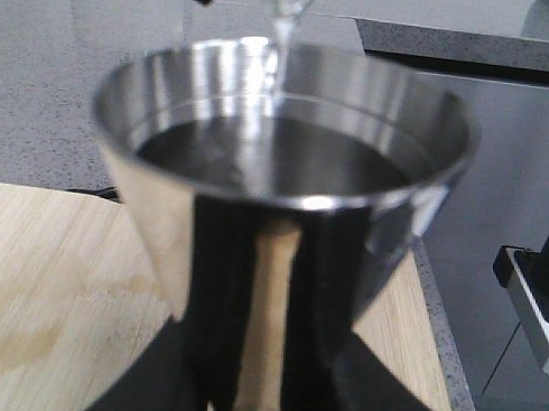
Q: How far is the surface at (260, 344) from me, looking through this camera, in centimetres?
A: 7.1 cm.
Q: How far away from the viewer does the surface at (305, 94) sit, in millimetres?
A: Estimated at 107 mm.
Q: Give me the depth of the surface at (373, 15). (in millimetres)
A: 740 mm or so.
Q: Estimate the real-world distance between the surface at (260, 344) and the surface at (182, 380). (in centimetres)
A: Roughly 1.5 cm in a straight line.
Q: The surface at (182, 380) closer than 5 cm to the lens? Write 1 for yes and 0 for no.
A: 0
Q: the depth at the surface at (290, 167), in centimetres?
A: I'd say 10.0 cm.
